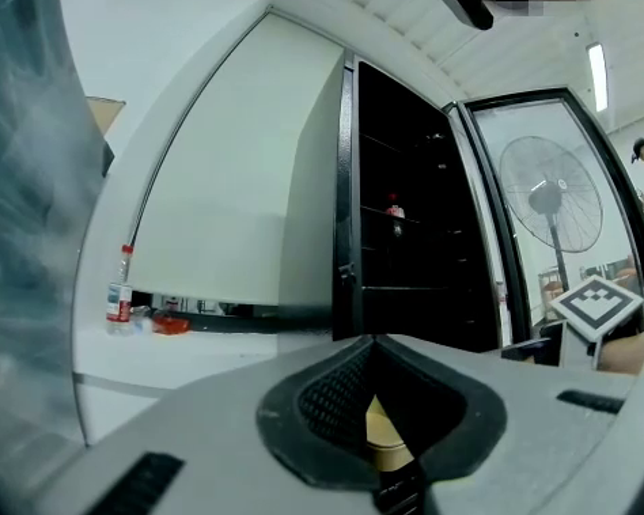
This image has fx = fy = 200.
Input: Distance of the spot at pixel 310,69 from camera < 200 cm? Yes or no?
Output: yes
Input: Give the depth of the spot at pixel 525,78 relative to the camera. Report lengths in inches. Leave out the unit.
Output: 45
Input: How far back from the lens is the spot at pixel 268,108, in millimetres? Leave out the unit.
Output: 885
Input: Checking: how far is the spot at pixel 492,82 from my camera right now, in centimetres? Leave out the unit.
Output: 142
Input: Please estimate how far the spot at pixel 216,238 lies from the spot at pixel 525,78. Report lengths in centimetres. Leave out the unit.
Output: 353
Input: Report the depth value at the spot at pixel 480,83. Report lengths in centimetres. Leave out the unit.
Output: 151
